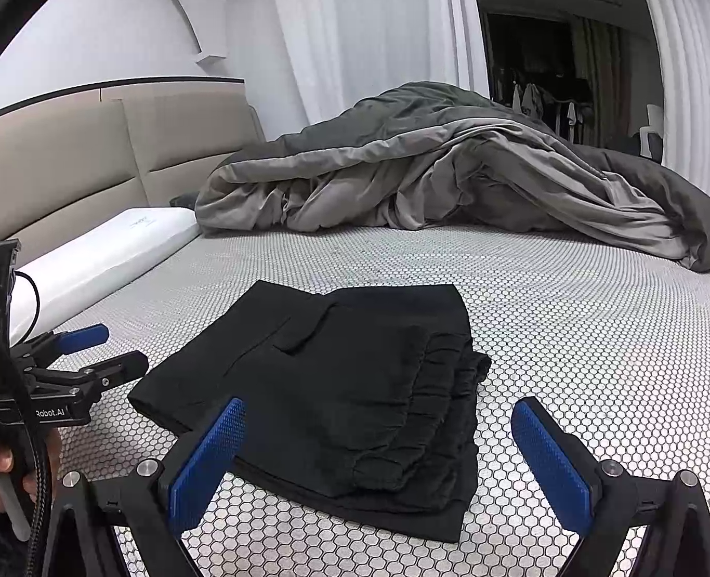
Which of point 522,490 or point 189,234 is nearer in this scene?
point 522,490

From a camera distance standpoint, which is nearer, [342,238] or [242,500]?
[242,500]

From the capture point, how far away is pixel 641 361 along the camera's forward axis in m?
0.24

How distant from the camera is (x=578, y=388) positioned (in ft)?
0.75

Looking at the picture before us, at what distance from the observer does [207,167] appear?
152.2cm

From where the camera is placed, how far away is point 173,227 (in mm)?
791

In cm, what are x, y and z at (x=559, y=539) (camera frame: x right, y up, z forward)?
(12.1, -14.8, 11.6)

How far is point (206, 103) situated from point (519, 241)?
1728 millimetres

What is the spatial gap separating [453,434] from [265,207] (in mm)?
683

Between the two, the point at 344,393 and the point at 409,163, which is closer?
the point at 344,393

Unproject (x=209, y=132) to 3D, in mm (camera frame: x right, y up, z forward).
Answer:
(-816, 874, 1505)

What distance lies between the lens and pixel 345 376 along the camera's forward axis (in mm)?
265

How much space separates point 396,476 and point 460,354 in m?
0.14

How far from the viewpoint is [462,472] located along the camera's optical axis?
16.9 cm

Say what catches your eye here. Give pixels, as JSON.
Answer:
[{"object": "beige padded headboard", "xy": [67, 171]}]

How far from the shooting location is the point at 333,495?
162 millimetres

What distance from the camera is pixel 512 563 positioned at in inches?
4.41

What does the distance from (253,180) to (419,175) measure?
1.281 feet
